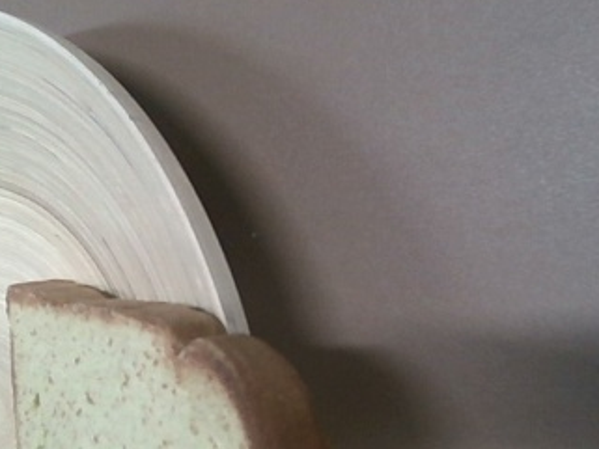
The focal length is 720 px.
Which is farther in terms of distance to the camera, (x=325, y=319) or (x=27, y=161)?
(x=27, y=161)

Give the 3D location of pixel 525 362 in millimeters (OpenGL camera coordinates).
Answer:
(55, -34, -178)

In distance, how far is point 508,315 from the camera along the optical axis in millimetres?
180

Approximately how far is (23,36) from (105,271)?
76mm

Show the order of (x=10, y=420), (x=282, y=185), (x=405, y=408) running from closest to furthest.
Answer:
(x=405, y=408) < (x=282, y=185) < (x=10, y=420)

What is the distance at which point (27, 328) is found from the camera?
0.731 ft

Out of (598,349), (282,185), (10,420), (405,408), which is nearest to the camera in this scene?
(598,349)

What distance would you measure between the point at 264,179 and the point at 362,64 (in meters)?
0.045

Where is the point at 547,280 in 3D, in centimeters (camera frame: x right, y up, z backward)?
(6.0, -1.4, -17.6)

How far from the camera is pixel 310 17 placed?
21.3cm

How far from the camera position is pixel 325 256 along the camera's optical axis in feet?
0.684

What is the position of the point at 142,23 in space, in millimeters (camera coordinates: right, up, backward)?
(-54, 68, -249)

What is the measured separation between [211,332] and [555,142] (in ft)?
0.306

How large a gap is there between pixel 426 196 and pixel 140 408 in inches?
3.58

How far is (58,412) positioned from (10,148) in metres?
0.097

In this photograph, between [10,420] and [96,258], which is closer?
[96,258]

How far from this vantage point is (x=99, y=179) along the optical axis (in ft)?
0.729

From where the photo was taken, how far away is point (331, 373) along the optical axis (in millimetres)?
207

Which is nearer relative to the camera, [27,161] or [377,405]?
[377,405]

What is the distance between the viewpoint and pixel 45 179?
0.244m

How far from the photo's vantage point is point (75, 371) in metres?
0.199

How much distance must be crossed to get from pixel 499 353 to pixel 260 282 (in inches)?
2.97

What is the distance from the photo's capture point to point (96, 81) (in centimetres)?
20.2
